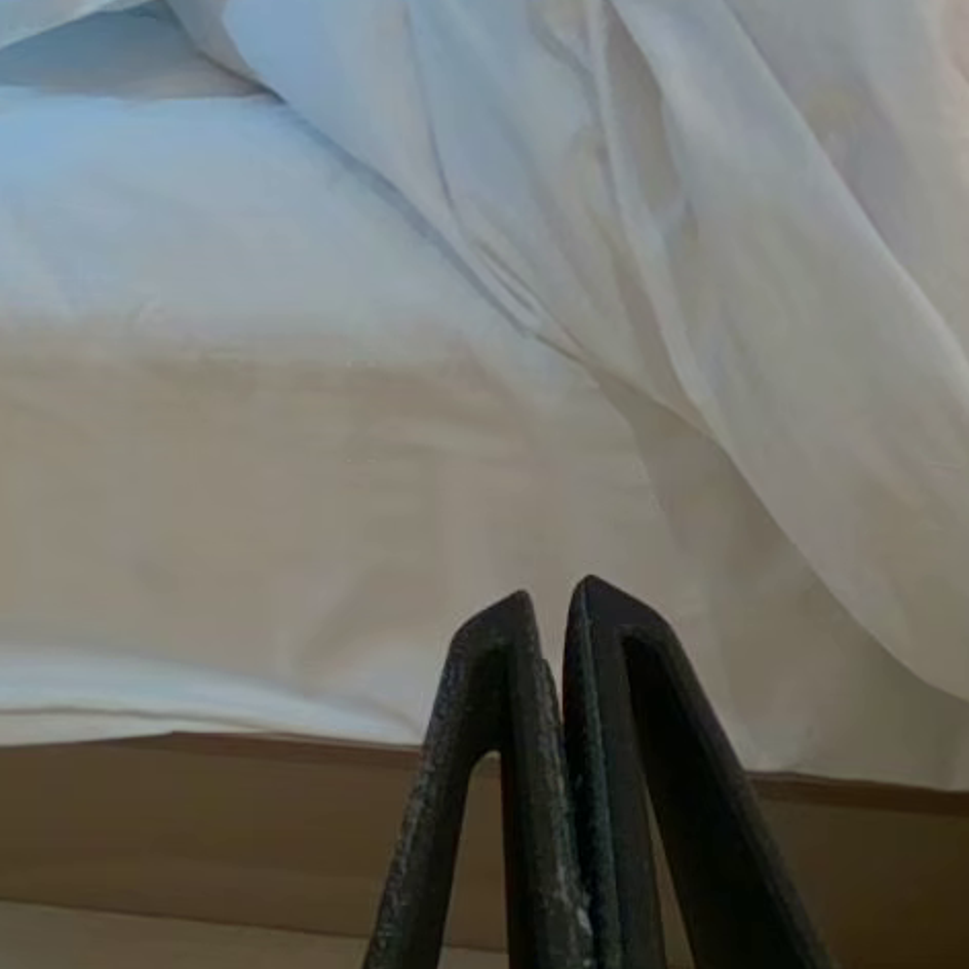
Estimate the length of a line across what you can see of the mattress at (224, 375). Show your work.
Real span ≈ 35.5 cm
Opposite edges: (210, 729), (237, 79)
Span in pixels = sqrt((237 - 210)^2 + (729 - 79)^2) = 651 px
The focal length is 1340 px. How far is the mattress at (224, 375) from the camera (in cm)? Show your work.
Distance = focal length * real span / span in pixels = 1340 * 35.5 / 651 = 73.1 cm
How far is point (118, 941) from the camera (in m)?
1.018
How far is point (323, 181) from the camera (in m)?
0.641
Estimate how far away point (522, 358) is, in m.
0.603
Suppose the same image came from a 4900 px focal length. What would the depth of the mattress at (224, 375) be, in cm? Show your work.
Distance = focal length * real span / span in pixels = 4900 * 35.5 / 651 = 267.2 cm
